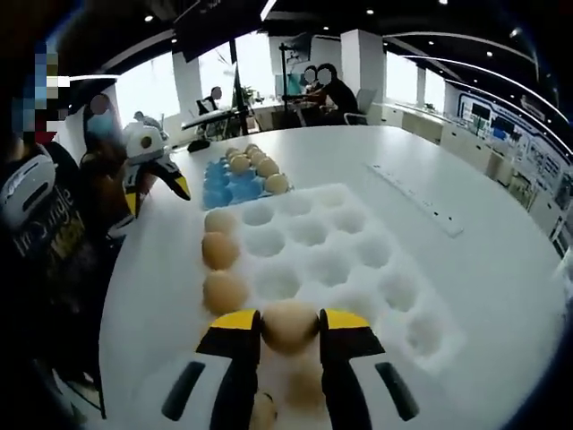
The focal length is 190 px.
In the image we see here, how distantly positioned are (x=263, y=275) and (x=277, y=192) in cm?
15.3

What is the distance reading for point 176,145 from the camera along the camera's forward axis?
3778 millimetres

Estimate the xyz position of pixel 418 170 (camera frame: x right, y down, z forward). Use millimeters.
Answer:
(358, -143, 423)

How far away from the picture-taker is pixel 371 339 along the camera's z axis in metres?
0.071

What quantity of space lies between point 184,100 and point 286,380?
5075mm

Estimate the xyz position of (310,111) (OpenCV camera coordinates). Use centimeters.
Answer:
(26.1, -140.5, 209.9)

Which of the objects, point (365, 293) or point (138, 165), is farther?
point (138, 165)

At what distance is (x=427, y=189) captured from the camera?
0.349m

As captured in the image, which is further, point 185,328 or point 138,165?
point 138,165

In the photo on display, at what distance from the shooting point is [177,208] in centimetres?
34.2

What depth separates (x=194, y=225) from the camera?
0.970 feet

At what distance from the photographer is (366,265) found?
178mm

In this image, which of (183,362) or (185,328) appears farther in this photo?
(185,328)

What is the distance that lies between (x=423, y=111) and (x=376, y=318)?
5729 mm

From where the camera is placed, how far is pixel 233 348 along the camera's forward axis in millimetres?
66

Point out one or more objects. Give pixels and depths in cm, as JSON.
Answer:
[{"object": "blue egg tray", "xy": [224, 187], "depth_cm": 32.6}, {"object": "white tray", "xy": [358, 259], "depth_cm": 18.6}]

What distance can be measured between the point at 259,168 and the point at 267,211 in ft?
0.399

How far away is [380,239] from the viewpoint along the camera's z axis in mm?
203
